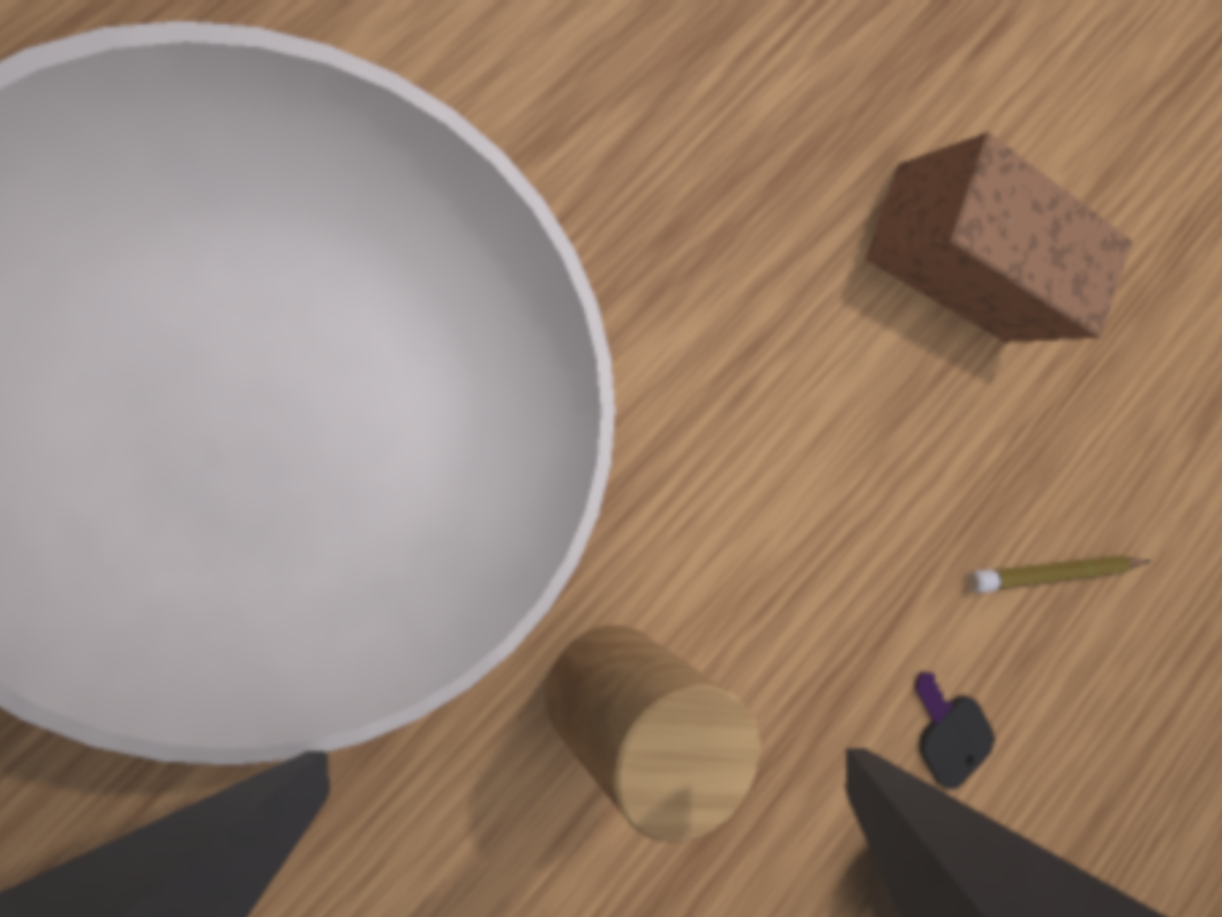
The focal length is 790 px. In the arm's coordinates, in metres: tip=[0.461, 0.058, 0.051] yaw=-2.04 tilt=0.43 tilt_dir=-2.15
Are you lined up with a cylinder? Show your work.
Cylinder: at (653, 732)
Where the gripper would land: (496, 658)
Error right in the picture ≈ 0.021 m
Error up in the picture ≈ -0.003 m
Picture right, in the arm's axes = (cos(yaw), sin(yaw)) = (cos(-2.04), sin(-2.04)) = (-0.452, -0.892)
Picture up, in the arm's axes = (-sin(yaw), cos(yaw)) = (0.892, -0.452)
Move = error right × picture right + error up × picture up = 0.021 × (-0.452, -0.892) + (-0.003) × (0.892, -0.452) = (-0.012, -0.017) m
New position = tip + move = (0.461, 0.058) + (-0.012, -0.017) = (0.449, 0.041) m
Length of the move = √((-0.012)² + (-0.017)²) = 0.021 m
Lined up (within 0.02 m)? 0.021 ≥ 0.02, so no
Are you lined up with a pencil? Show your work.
Pencil: at (1051, 571)
Where the gripper would land: (496, 658)
Error right in the picture ≈ 0.189 m
Error up in the picture ≈ 0.004 m
Picture right, in the arm's axes = (cos(yaw), sin(yaw)) = (cos(-2.04), sin(-2.04)) = (-0.452, -0.892)
Picture up, in the arm's axes = (-sin(yaw), cos(yaw)) = (0.892, -0.452)
Move = error right × picture right + error up × picture up = 0.189 × (-0.452, -0.892) + 0.004 × (0.892, -0.452) = (-0.082, -0.170) m
New position = tip + move = (0.461, 0.058) + (-0.082, -0.170) = (0.379, -0.112) m
Length of the move = √((-0.082)² + (-0.170)²) = 0.189 m
Lined up (within 0.02 m)? 0.189 ≥ 0.02, so no
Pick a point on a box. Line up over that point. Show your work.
Box: at (999, 244)
Where the gripper would land: (496, 658)
Error right in the picture ≈ 0.127 m
Error up in the picture ≈ 0.103 m
Picture right, in the arm's axes = (cos(yaw), sin(yaw)) = (cos(-2.04), sin(-2.04)) = (-0.452, -0.892)
Picture up, in the arm's axes = (-sin(yaw), cos(yaw)) = (0.892, -0.452)
Move = error right × picture right + error up × picture up = 0.127 × (-0.452, -0.892) + 0.103 × (0.892, -0.452) = (0.034, -0.160) m
New position = tip + move = (0.461, 0.058) + (0.034, -0.160) = (0.495, -0.102) m
Length of the move = √(0.034² + (-0.160)²) = 0.164 m
Lined up already (within 0.02 m)? 0.164 ≥ 0.02, so no
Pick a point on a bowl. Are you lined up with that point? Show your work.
Bowl: at (203, 394)
Where the gripper would land: (496, 658)
Error right in the picture ≈ -0.059 m
Error up in the picture ≈ 0.066 m
Picture right, in the arm's axes = (cos(yaw), sin(yaw)) = (cos(-2.04), sin(-2.04)) = (-0.452, -0.892)
Picture up, in the arm's axes = (-sin(yaw), cos(yaw)) = (0.892, -0.452)
Move = error right × picture right + error up × picture up = -0.059 × (-0.452, -0.892) + 0.066 × (0.892, -0.452) = (0.086, 0.023) m
New position = tip + move = (0.461, 0.058) + (0.086, 0.023) = (0.547, 0.081) m
Length of the move = √(0.086² + 0.023²) = 0.089 m
Lined up (within 0.02 m)? 0.089 ≥ 0.02, so no
